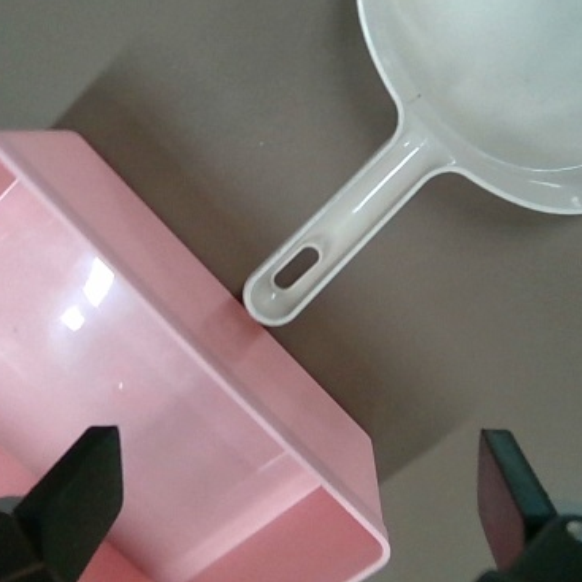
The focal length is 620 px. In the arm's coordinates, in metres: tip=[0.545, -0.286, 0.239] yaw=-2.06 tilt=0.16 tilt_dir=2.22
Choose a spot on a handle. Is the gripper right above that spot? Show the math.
Handle: pixel (310, 259)
Going straight down, the gripper lands at: (346, 244)
Gap right in the image ≈ -0.017 m
Gap up in the image ≈ 0.008 m (measured parallel to the ground, though from here the point appears below the landing spot)
Image right, in the arm's axes = (cos(yaw), sin(yaw)) = (cos(-2.06), sin(-2.06)) = (-0.470, -0.883)
Image up, in the arm's axes = (-sin(yaw), cos(yaw)) = (0.883, -0.470)
Move = gap right × image right + gap up × image up = -0.017 × (-0.470, -0.883) + 0.008 × (0.883, -0.470) = (0.015, 0.011) m
Target = tip + move = (0.545, -0.286) + (0.015, 0.011) = (0.560, -0.275) m
Length of the move = √(0.015² + 0.011²) = 0.019 m
Lined up (within 0.02 m)? 0.019 < 0.02, so yes
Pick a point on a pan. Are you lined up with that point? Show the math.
Pan: pixel (552, 67)
Going straight down, the gripper lands at: (346, 244)
Gap right in the image ≈ 0.123 m
Gap up in the image ≈ 0.109 m
Image right, in the arm's axes = (cos(yaw), sin(yaw)) = (cos(-2.06), sin(-2.06)) = (-0.470, -0.883)
Image up, in the arm's axes = (-sin(yaw), cos(yaw)) = (0.883, -0.470)
Move = gap right × image right + gap up × image up = 0.123 × (-0.470, -0.883) + 0.109 × (0.883, -0.470) = (0.038, -0.160) m
Target = tip + move = (0.545, -0.286) + (0.038, -0.160) = (0.583, -0.446) m
Length of the move = √(0.038² + (-0.160)²) = 0.164 m
Lined up (within 0.02 m)? 0.164 ≥ 0.02, so no
